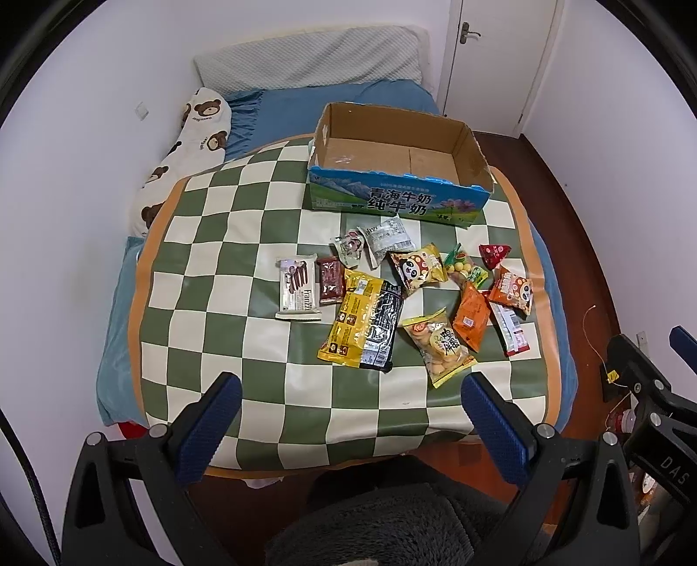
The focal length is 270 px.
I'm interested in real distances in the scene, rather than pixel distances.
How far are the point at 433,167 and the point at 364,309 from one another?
367 millimetres

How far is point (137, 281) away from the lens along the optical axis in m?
0.432

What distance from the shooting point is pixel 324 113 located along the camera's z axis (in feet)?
1.532

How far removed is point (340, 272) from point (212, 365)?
27.6 cm

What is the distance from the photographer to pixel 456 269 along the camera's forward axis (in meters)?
0.472

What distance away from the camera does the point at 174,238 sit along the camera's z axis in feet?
1.557

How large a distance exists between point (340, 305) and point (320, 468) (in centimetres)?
28.8

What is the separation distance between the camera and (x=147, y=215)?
0.833 meters

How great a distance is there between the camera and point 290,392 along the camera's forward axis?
405mm

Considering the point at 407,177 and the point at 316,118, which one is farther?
the point at 316,118

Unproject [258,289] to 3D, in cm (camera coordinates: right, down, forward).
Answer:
(-16.3, -1.1, 44.9)

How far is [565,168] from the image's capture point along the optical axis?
1448mm

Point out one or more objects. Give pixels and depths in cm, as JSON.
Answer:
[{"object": "checked mat", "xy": [227, 244], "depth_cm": 46.9}, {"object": "yellow-and-black bag", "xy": [364, 320], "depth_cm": 44.0}, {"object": "bear-print pillow", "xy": [192, 148], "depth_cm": 103.5}, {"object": "yellow cookie bag", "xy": [438, 344], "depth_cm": 40.9}, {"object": "red triangular packet", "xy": [495, 254], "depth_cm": 48.1}, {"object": "yellow panda bag", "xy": [421, 265], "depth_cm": 46.7}]

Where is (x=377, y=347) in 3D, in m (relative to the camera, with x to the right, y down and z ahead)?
(0.041, 0.084, 0.430)

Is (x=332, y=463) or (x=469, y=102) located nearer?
(x=332, y=463)

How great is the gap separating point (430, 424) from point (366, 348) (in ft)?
0.537

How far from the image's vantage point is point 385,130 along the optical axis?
0.510 metres

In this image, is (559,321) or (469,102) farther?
(469,102)
